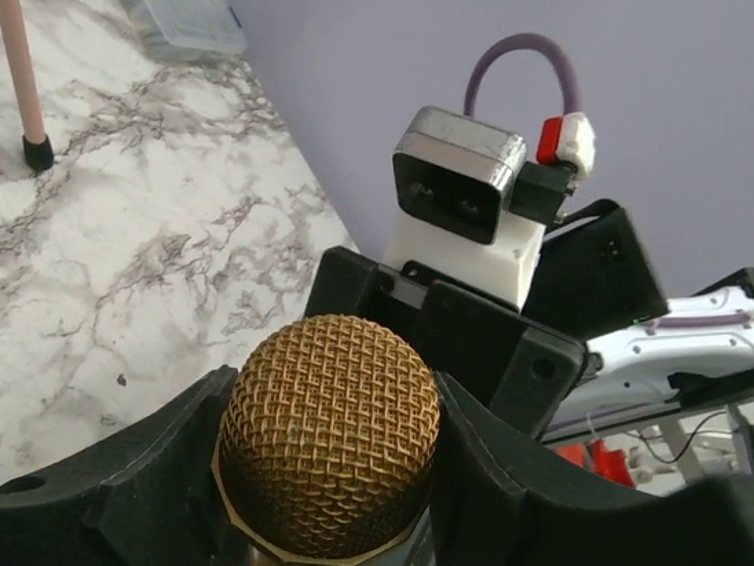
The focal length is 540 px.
**Question:** If this photo were placed immediately to the left of another photo, would the pink tripod leg at column 36, row 142 be closer to the join than to this photo's outer edge?
**Answer:** no

**Question:** If a vertical crop line were drawn between the pink tripod leg at column 36, row 142 and the microphone at column 329, row 431, which side, right or left, should you keep to retain the pink tripod leg at column 36, row 142?
**Answer:** left

**Question:** If the pink tripod leg at column 36, row 142 and the microphone at column 329, row 431 swapped places, would the pink tripod leg at column 36, row 142 look smaller to the camera afterward?
**Answer:** no

**Question:** Does the pink tripod leg at column 36, row 142 fail to be farther from the lens than the microphone at column 329, row 431?
**Answer:** no

